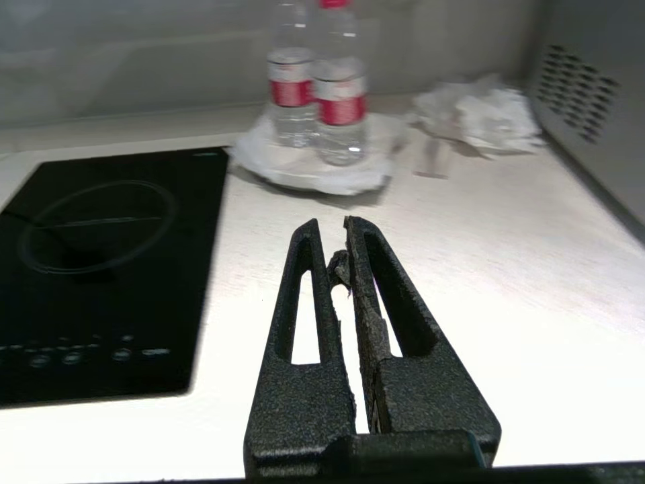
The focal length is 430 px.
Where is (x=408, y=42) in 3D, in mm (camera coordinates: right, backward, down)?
(129, -657, -302)

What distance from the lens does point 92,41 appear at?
625mm

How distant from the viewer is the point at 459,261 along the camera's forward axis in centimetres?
45.8

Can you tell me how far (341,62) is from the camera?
0.48 metres

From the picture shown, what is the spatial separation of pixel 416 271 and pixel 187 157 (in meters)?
0.39

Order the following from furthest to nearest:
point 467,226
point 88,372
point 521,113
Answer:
1. point 521,113
2. point 467,226
3. point 88,372

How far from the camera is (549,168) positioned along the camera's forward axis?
1.905 ft

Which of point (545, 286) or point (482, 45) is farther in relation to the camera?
point (482, 45)

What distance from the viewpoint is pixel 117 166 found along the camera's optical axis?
0.64m

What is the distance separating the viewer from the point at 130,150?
67.4cm

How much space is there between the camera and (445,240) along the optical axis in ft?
1.58

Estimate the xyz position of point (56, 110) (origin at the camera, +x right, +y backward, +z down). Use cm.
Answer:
(-43.2, -68.6, -21.4)

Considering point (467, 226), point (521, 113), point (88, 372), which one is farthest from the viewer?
point (521, 113)

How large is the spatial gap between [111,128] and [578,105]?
0.68m

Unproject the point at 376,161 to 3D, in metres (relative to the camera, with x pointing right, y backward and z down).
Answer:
(0.070, -0.561, -0.103)

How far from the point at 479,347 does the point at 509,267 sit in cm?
11.2

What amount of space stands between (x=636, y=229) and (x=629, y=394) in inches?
8.73

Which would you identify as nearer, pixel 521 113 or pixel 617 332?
pixel 617 332

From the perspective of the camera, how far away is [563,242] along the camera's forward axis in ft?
1.55

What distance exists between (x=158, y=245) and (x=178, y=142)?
0.811 ft

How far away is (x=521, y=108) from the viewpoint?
637 millimetres

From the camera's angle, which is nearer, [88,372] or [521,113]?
[88,372]

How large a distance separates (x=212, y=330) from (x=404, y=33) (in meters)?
0.52
